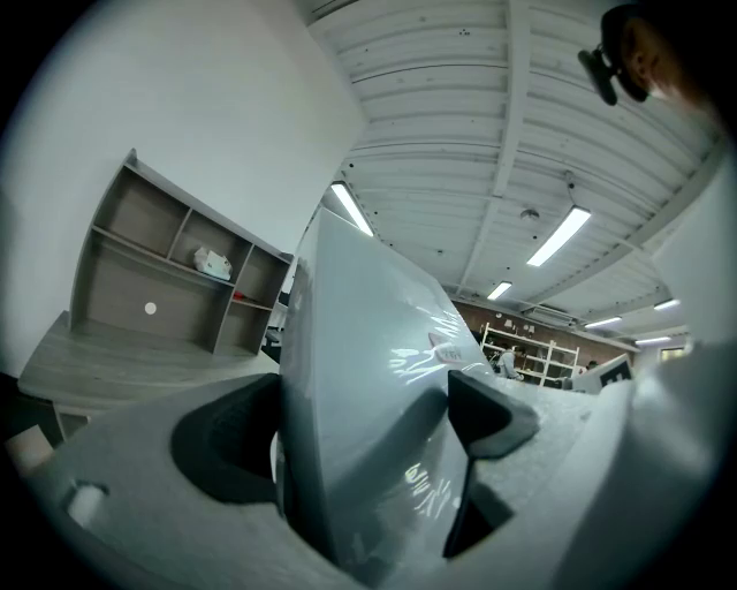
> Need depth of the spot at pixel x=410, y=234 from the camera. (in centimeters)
320.1 cm
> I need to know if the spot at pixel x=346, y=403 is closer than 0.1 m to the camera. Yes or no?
yes
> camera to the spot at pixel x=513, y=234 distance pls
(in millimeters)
2037 mm
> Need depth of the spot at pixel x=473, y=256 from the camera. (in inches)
106.7 in
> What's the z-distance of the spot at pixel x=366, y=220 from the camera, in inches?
99.6 in
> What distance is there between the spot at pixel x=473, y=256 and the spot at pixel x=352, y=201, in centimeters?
218.6 cm
